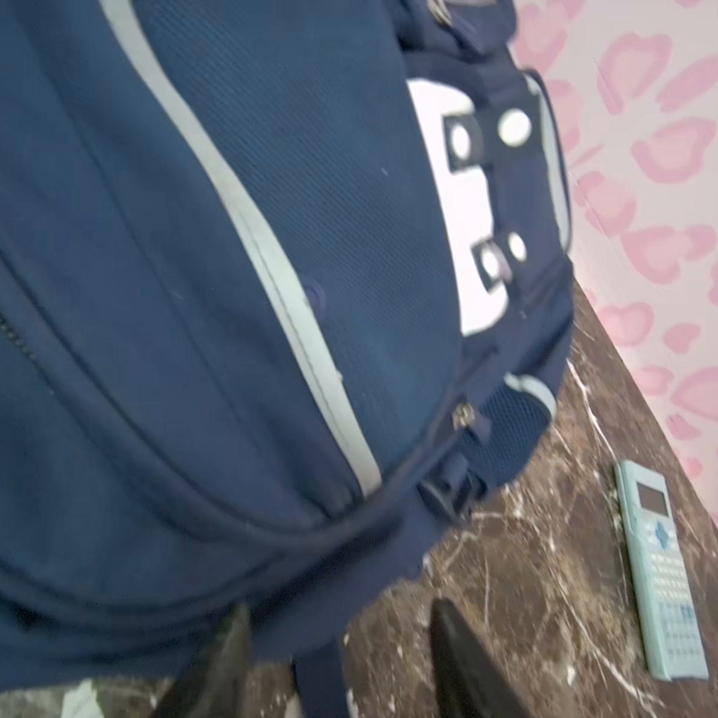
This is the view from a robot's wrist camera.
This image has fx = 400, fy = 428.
### What side-to-side motion aligns the claw with the loose blue strap? Answer in a sentence.
My estimate is 9mm to the left.

### how much further does the gripper need to advance to be level with the loose blue strap
Tell me briefly.
Something like 37mm.

